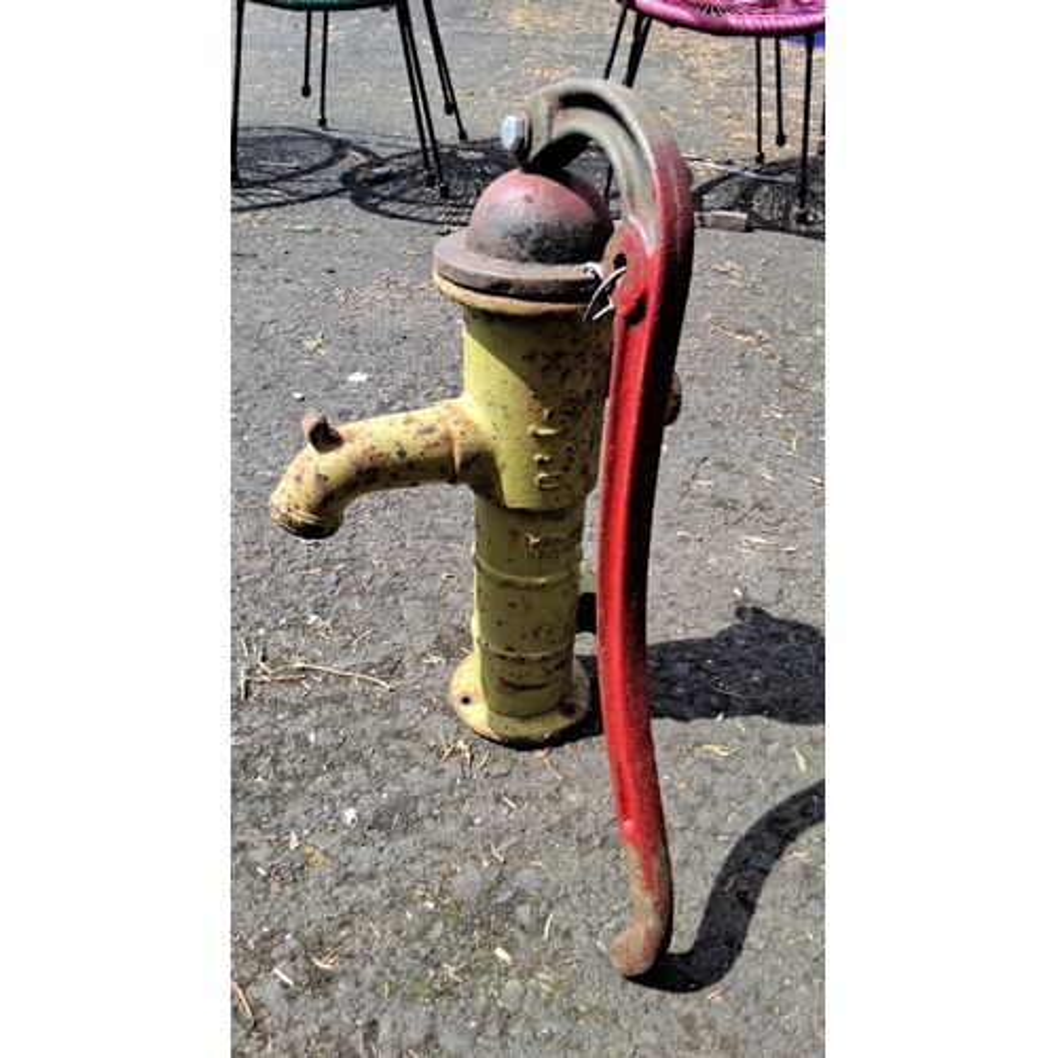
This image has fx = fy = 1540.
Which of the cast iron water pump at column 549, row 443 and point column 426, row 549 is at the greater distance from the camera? point column 426, row 549
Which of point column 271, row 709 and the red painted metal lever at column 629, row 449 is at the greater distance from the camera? point column 271, row 709
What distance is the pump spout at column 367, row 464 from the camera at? approximately 1.28 m
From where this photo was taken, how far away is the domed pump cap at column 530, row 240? approximately 1.23 m
